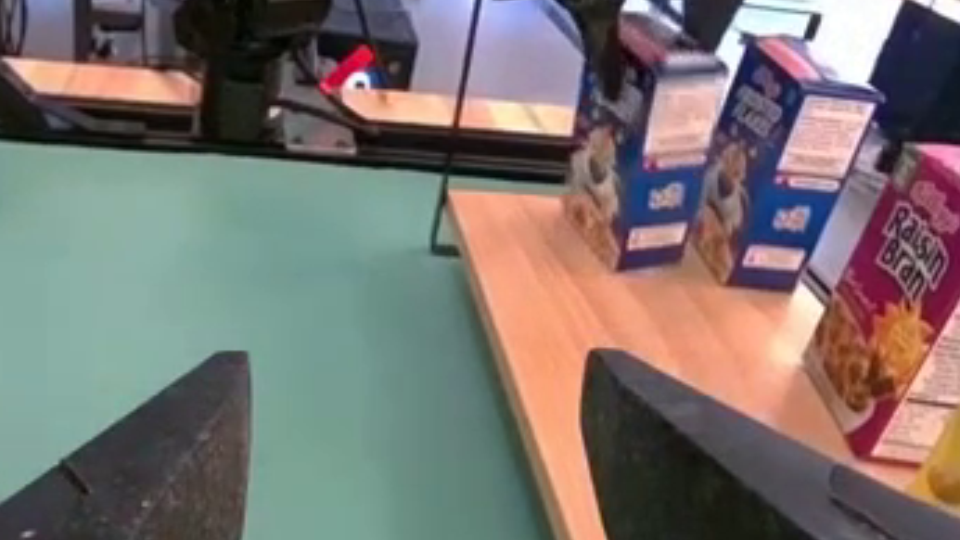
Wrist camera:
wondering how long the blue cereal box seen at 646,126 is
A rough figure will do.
126 millimetres.
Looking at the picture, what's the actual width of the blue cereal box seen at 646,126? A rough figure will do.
73 millimetres.
